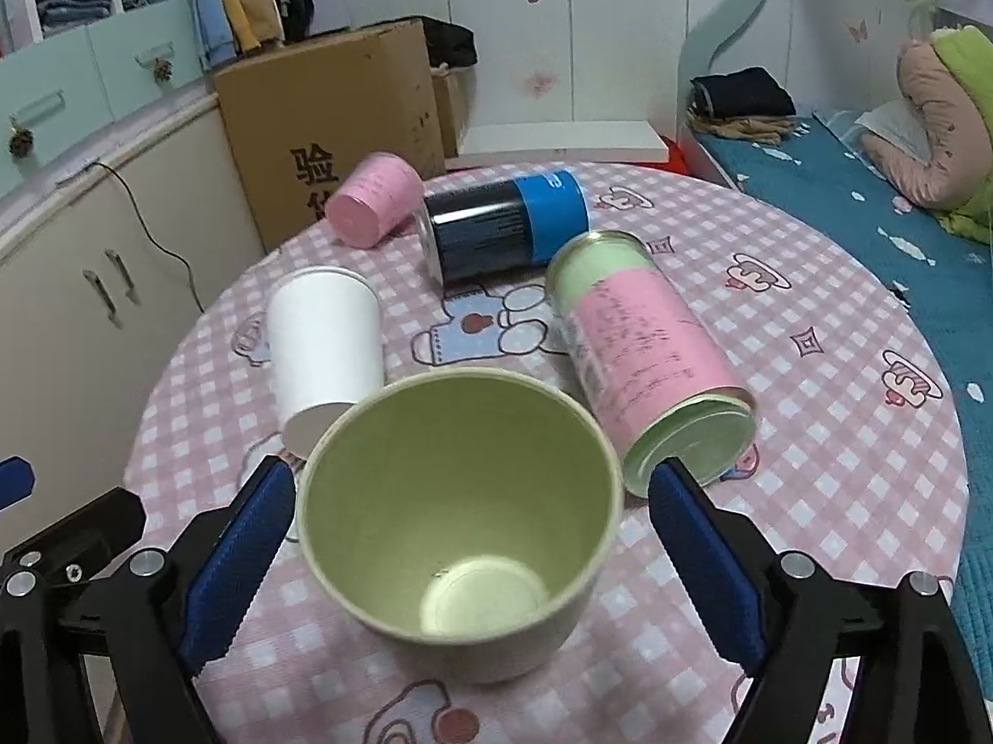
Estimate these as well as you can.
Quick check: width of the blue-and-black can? About 6.1 cm.
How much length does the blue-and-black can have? About 11.4 cm.
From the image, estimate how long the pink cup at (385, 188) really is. About 8.7 cm.
